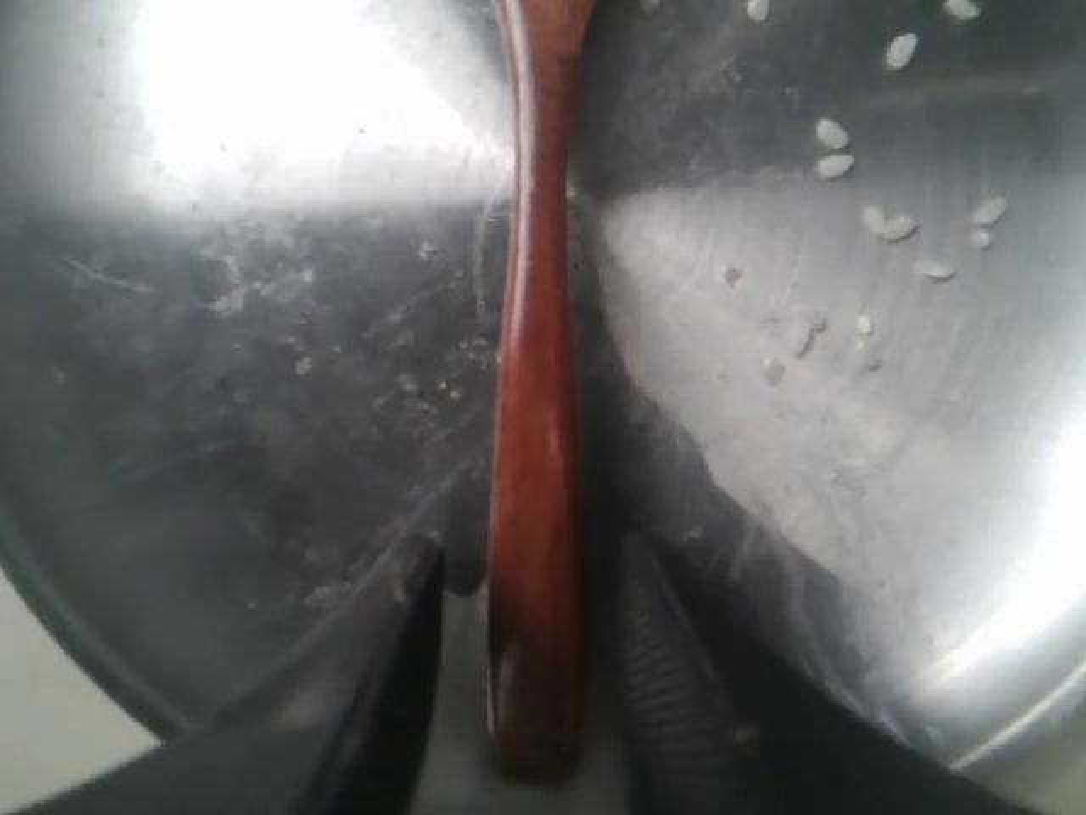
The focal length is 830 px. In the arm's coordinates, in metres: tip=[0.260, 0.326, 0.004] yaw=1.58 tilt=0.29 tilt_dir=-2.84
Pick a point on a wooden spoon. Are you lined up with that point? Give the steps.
Wooden spoon: pixel (537, 661)
Going straight down, the gripper lands at: (537, 595)
Error right in the image ≈ 0.001 m
Error up in the image ≈ -0.007 m
Image right, in the arm's axes = (cos(yaw), sin(yaw)) = (cos(1.58), sin(1.58)) = (-0.009, 1.000)
Image up, in the arm's axes = (-sin(yaw), cos(yaw)) = (-1.000, -0.009)
Move = error right × image right + error up × image up = 0.001 × (-0.009, 1.000) + (-0.007) × (-1.000, -0.009) = (0.007, 0.001) m
Goal = tip + move = (0.260, 0.326) + (0.007, 0.001) = (0.267, 0.327) m
Distance to move = √(0.007² + 0.001²) = 0.007 m
Lined up (within 0.02 m)? 0.007 < 0.02, so yes
